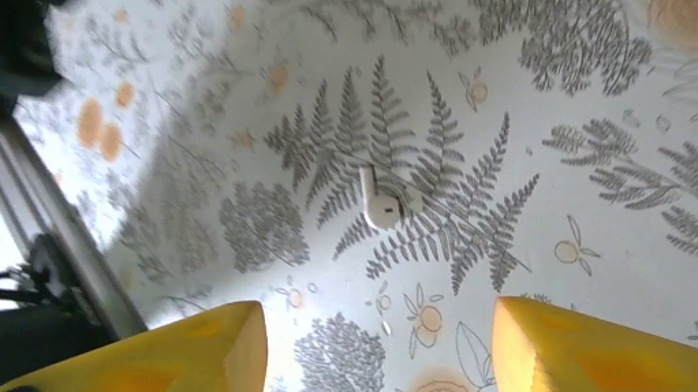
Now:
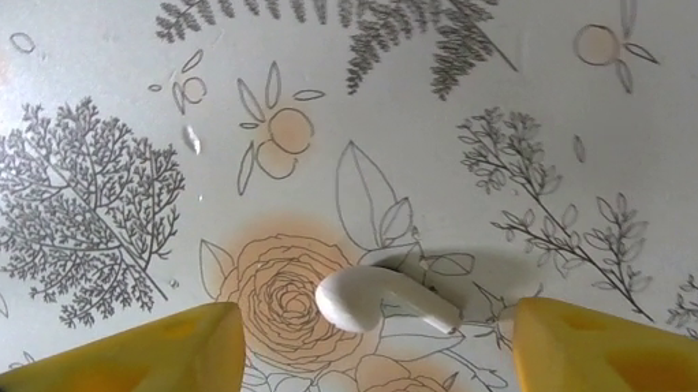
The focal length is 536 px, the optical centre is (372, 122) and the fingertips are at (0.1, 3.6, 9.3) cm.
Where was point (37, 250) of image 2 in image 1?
out of view
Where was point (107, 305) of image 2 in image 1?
out of view
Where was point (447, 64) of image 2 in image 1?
[497, 273]
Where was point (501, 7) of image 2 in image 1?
[515, 240]
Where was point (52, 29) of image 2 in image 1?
[324, 279]
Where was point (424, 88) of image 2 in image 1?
[489, 287]
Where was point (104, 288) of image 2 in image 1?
out of view
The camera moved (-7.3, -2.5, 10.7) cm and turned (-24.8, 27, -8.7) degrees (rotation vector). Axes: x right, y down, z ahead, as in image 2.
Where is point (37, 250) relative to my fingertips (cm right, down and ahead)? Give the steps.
In image 1: out of view, so can't triangulate
Estimated depth ≈ 14.1 cm
Right of the camera ≈ -9.0 cm
Down from the camera ≈ 3.4 cm
From the fingertips = (right, down, depth) − fingertips = (-9.0, 3.4, 14.1) − (0.1, 3.6, 9.3) = (-9.1, -0.2, 4.8) cm
Would closing now pinch that exact spot? no
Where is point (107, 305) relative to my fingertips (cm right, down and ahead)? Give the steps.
In image 1: out of view, so can't triangulate
Estimated depth ≈ 14.1 cm
Right of the camera ≈ -7.1 cm
Down from the camera ≈ 4.9 cm
From the fingertips = (right, down, depth) − fingertips = (-7.1, 4.9, 14.1) − (0.1, 3.6, 9.3) = (-7.2, 1.3, 4.8) cm
Would closing now pinch that exact spot? no
